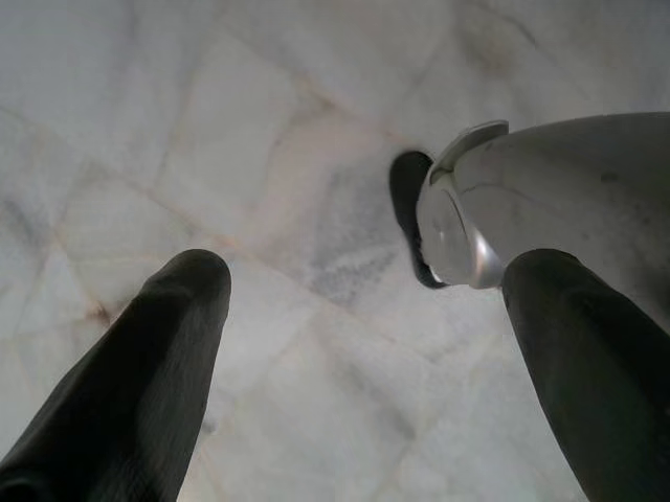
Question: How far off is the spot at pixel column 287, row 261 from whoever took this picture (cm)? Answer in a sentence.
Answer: The spot at pixel column 287, row 261 lies at roughly 58.4 centimetres from the camera.

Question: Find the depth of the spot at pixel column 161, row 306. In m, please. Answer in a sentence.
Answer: In this image, the depth of the spot at pixel column 161, row 306 is roughly 0.073 metres.

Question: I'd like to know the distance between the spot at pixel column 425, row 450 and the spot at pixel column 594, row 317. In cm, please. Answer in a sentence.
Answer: The distance from the spot at pixel column 425, row 450 to the spot at pixel column 594, row 317 is 63.4 centimetres.

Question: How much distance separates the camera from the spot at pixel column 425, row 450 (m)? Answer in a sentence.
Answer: The z-distance from the camera to the spot at pixel column 425, row 450 is 0.627 metres.

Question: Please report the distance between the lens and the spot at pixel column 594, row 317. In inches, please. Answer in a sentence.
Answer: The spot at pixel column 594, row 317 sits 2.7 inches from the camera.

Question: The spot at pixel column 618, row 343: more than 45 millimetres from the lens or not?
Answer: Yep.

